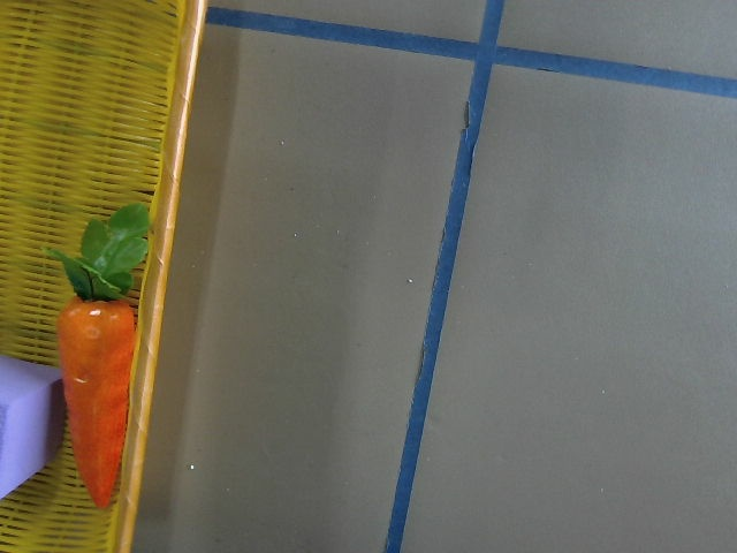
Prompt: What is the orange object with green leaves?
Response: It is a carrot, probably a toy one.

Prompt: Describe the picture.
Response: A carrot and a purple block lie in a yellow woven basket beside a grey surface marked with crossing strips of blue tape.

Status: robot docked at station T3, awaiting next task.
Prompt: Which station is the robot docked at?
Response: The robot is docked at station T3.

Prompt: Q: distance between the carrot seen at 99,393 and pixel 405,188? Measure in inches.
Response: 9

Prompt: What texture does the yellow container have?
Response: A woven, wicker-like texture

